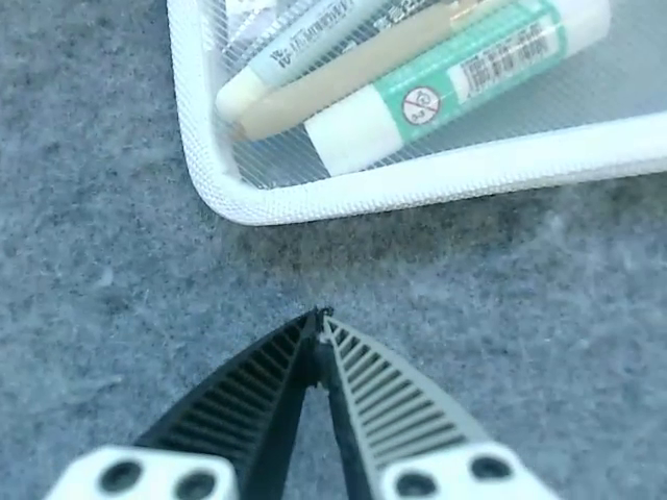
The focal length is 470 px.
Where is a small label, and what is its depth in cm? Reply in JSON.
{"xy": [517, 42], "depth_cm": 11.8}
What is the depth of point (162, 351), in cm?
15.0
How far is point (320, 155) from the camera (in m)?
0.127
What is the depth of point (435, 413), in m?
0.091
